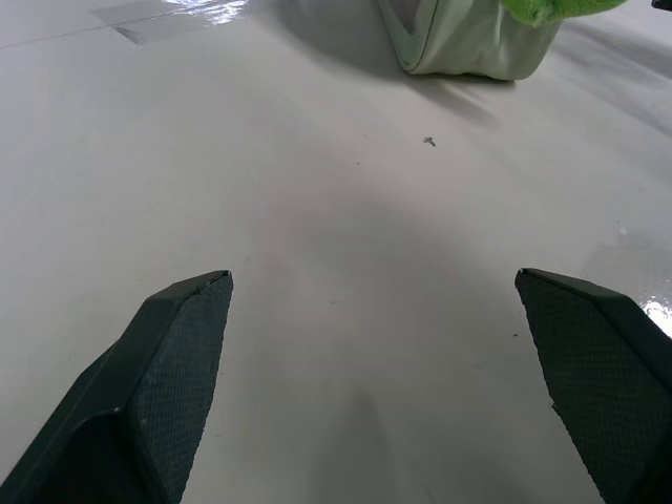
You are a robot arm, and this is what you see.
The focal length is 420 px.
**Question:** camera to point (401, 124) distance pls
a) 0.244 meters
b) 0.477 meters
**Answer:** a

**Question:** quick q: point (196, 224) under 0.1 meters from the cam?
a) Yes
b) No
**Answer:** b

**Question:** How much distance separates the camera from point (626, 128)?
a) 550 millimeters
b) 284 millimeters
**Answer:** b

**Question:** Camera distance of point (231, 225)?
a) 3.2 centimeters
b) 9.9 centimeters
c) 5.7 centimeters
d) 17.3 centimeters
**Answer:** d

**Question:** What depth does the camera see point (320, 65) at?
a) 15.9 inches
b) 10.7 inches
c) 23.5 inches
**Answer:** b

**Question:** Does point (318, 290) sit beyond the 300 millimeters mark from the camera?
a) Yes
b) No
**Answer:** b

